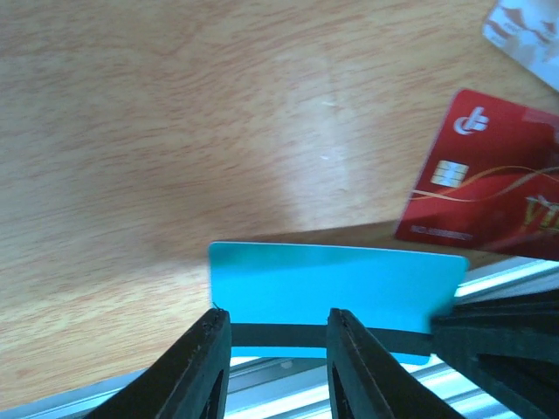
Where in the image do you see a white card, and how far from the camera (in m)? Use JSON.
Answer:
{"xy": [524, 26], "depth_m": 0.097}

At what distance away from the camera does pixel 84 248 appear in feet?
0.345

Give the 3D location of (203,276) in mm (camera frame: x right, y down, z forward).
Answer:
(-25, 24, 117)

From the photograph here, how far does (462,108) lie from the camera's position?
105 mm

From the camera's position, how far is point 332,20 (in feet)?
0.289

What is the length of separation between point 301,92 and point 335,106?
0.43 inches

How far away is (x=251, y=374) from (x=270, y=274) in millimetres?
63

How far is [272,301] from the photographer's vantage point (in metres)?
0.123

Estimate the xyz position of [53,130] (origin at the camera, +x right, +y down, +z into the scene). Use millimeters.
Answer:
(-58, -20, 89)

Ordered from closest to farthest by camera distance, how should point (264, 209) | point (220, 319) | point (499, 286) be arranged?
1. point (220, 319)
2. point (264, 209)
3. point (499, 286)

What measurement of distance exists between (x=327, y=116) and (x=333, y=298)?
0.064m

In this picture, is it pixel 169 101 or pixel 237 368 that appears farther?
pixel 237 368

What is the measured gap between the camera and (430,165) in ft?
0.369

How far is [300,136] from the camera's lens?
10.1 cm

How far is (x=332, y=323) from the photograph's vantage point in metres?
0.091

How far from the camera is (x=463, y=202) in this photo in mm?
122

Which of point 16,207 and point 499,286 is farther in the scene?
point 499,286
